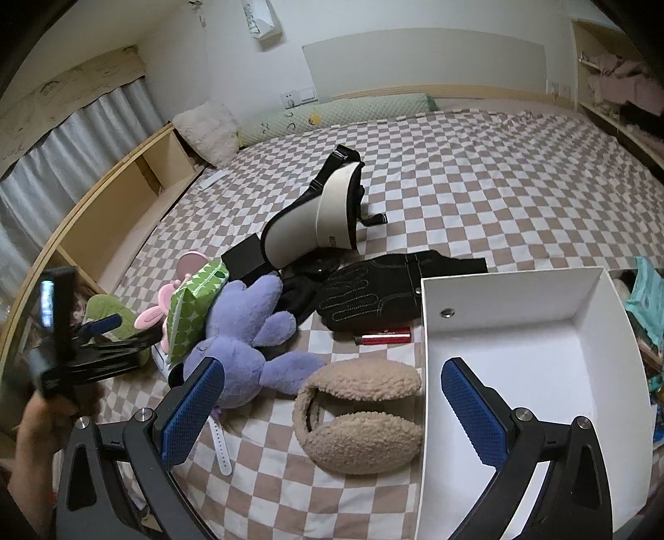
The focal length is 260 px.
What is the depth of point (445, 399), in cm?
26.9
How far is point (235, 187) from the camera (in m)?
0.791
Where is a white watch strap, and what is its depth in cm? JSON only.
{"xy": [220, 445], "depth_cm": 29.5}
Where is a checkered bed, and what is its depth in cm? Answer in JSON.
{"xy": [476, 165], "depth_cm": 53.5}
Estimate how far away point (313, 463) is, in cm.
25.8
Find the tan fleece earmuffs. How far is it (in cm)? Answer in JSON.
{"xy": [357, 416], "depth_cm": 20.5}
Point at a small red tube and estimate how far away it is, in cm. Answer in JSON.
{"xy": [384, 337], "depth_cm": 34.3}
